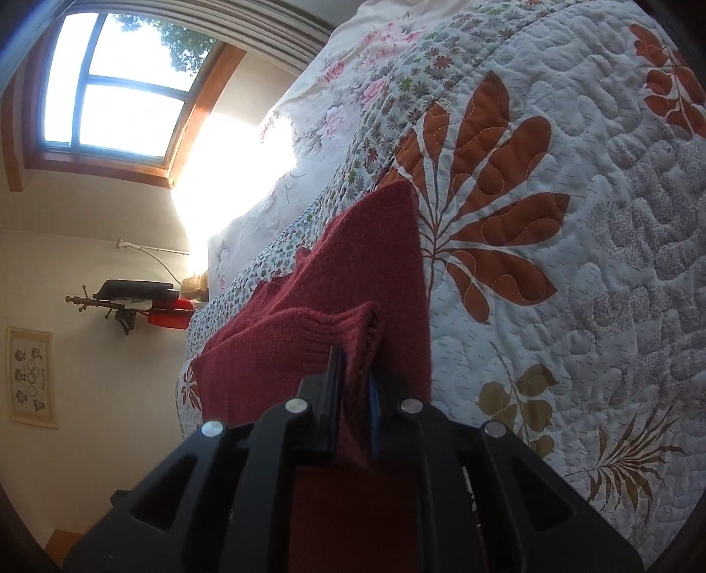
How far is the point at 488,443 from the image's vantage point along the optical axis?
0.058 meters

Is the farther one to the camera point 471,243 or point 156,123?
point 156,123

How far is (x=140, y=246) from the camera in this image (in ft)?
7.160

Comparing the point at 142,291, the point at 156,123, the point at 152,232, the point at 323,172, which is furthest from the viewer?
the point at 152,232

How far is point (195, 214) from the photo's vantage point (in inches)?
84.23

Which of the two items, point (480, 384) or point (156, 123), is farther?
point (156, 123)

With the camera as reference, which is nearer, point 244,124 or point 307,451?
point 307,451

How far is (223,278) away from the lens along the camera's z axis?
108.6 cm

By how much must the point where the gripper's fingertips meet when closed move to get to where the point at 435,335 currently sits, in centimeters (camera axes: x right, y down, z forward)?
(4.2, -1.2, 1.1)

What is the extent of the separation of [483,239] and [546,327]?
0.209 feet

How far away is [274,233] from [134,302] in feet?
6.332

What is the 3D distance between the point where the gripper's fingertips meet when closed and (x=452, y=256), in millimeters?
79

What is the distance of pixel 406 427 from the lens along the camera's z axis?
0.072 meters

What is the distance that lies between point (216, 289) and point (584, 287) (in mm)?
1283

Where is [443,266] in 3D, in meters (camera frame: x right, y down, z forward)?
(0.049, -0.012, 0.145)

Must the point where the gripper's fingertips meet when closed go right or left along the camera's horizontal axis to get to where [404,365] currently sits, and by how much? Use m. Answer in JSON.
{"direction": "right", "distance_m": 0.021}

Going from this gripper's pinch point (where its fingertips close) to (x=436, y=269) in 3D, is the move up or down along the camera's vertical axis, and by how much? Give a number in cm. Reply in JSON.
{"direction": "up", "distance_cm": 4.7}

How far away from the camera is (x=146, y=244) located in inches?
88.79

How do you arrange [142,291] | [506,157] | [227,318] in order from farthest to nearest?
[142,291] → [227,318] → [506,157]

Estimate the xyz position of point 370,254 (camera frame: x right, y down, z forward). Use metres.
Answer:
(0.008, -0.017, 0.131)

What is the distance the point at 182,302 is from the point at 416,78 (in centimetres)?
261.5

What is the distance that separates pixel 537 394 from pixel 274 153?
976 millimetres

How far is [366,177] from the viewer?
223 mm

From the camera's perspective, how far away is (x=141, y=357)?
1889 mm

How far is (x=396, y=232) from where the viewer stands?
0.129m

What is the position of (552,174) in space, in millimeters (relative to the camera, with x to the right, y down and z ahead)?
(106, -62, 108)

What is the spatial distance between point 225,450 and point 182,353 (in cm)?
279.8
